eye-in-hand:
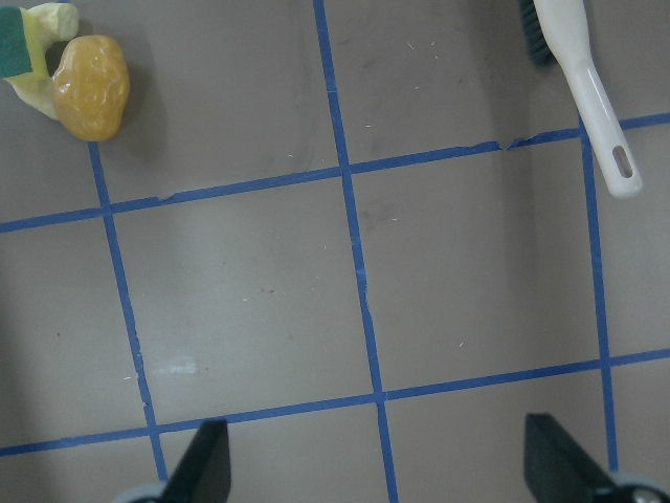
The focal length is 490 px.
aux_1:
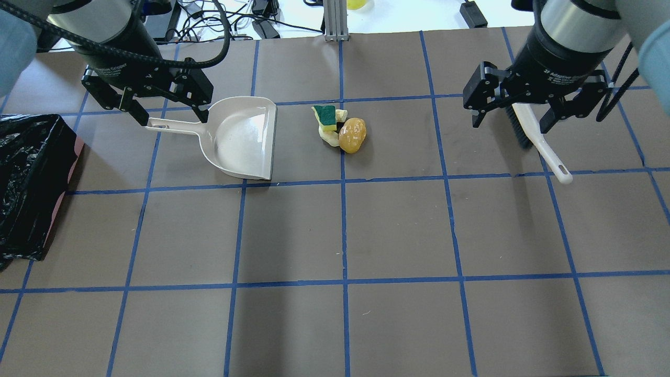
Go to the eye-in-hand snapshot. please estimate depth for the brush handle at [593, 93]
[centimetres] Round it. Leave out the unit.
41
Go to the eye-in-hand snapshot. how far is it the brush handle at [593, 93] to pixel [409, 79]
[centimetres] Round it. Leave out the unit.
16
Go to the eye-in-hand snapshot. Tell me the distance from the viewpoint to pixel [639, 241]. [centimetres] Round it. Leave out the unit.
49
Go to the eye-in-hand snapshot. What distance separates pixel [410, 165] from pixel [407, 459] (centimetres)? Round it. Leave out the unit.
31
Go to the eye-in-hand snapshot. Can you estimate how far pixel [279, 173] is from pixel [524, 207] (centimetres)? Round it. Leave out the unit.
25
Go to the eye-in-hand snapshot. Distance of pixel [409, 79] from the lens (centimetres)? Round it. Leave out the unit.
47
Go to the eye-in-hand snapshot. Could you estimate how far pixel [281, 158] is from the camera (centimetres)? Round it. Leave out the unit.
48
